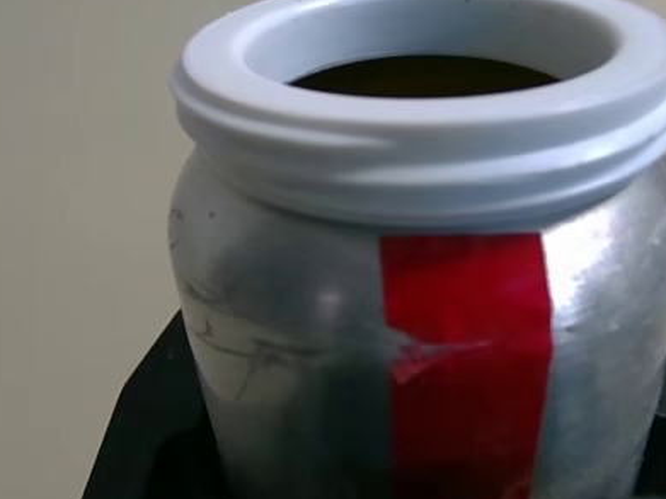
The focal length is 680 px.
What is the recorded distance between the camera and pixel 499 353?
0.06 metres

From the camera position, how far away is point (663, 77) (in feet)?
0.20

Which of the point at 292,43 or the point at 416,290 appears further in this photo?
the point at 292,43

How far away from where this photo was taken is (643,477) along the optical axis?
0.275ft

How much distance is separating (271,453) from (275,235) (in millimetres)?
25

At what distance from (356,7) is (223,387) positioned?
5.3 cm

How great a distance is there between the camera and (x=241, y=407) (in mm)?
73

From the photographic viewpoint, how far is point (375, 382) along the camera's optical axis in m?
0.06

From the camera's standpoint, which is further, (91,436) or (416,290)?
(91,436)

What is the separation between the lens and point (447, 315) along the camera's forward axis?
0.06 metres

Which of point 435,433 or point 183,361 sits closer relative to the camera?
point 435,433

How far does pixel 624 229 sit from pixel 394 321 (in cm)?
2.4

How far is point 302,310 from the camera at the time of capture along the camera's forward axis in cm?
6.4

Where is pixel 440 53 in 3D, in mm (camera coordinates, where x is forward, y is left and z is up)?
(93, -15, 27)

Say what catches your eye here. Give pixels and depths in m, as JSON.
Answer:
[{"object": "bottle", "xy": [433, 256], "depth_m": 0.062}]

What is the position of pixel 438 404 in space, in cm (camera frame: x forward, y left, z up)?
(6.4, -1.0, -1.5)

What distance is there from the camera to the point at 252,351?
0.07 m
